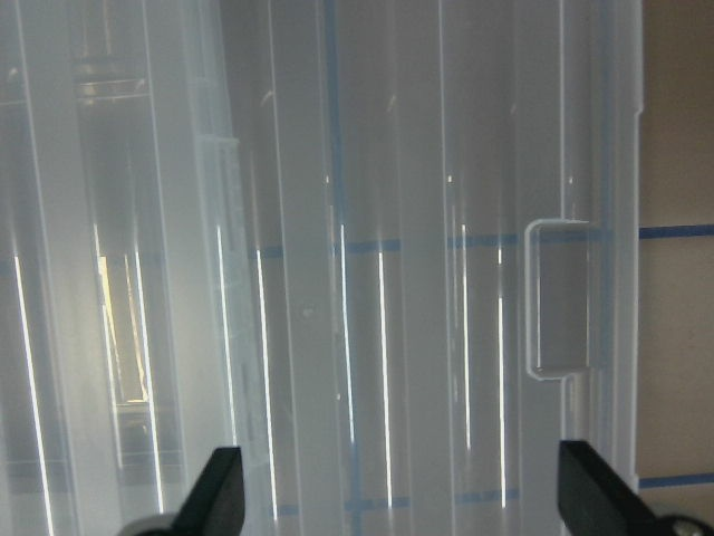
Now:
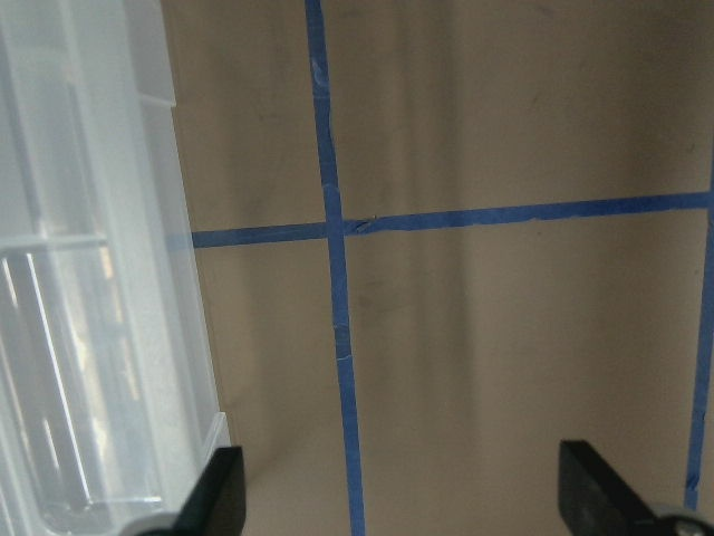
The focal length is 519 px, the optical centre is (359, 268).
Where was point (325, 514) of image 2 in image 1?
[325, 466]
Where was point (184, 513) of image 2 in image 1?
on the gripper
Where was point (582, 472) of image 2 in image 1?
on the gripper
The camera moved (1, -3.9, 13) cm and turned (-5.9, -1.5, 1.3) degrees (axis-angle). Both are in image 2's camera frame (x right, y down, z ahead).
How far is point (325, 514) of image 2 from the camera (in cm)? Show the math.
In image 1: (325, 466)
Lens distortion: small
Without the rotation = (325, 466) rotated by (5.9, 1.5, -1.3) degrees = (343, 407)
Parallax in y = 407 − 514 = -107 px
Pixels from centre = 407 − 268 = 139 px
Depth = (focal length × move down − pixels from centre × move ahead) / parallax = (519 × (-3.9) − 139 × 13) / (-107) = (-2024.1 − 1807) / (-107) = -3831.1 / (-107) = 35.8 cm
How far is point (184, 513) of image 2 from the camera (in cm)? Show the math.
In image 1: it moves with the camera, so can't triangulate
Estimated depth ≈ 11.2 cm
